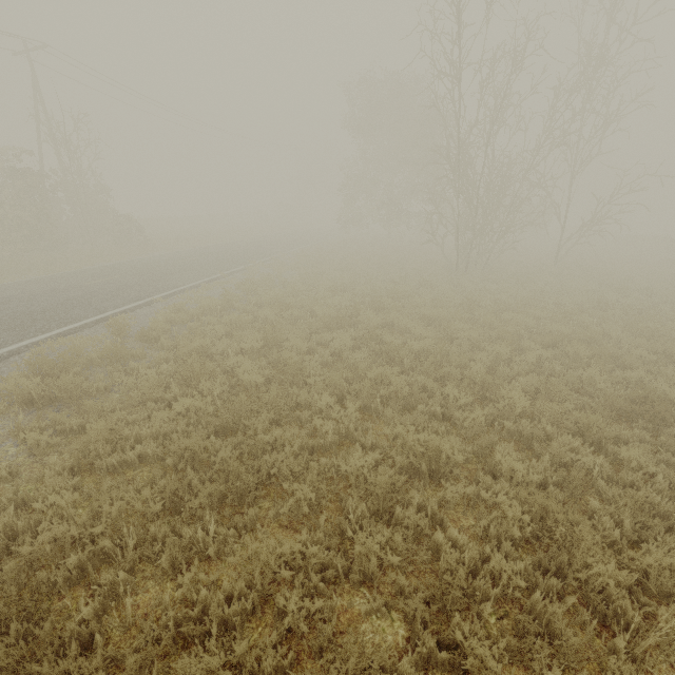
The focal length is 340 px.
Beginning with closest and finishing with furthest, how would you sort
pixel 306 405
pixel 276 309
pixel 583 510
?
pixel 583 510, pixel 306 405, pixel 276 309

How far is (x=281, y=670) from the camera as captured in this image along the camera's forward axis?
2.84 m

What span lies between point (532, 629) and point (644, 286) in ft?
59.8

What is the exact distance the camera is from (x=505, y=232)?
17438 mm

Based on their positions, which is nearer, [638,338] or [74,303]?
[638,338]

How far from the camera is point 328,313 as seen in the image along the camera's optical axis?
36.2ft

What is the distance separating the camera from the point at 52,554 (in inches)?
140

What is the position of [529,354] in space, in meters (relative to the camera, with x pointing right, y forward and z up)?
(4.63, 8.12, -0.42)

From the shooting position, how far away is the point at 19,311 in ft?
34.2

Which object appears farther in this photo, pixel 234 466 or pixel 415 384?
pixel 415 384

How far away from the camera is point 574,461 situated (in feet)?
17.1

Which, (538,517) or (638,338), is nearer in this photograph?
(538,517)

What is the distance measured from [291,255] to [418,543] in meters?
22.4

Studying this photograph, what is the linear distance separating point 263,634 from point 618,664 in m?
3.04

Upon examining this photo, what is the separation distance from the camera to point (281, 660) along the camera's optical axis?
2764mm

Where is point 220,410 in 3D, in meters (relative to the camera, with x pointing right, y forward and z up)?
(-2.09, 6.04, -1.31)

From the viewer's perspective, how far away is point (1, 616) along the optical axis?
291cm

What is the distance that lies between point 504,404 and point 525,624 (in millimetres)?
3655

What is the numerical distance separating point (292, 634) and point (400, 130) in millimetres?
32777

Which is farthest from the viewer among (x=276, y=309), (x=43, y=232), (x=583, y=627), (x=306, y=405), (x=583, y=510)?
(x=43, y=232)

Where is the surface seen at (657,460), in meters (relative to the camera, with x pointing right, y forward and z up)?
(5.18, 5.46, -1.99)

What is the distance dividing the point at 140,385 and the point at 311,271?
1202 cm

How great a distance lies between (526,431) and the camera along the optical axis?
5785mm
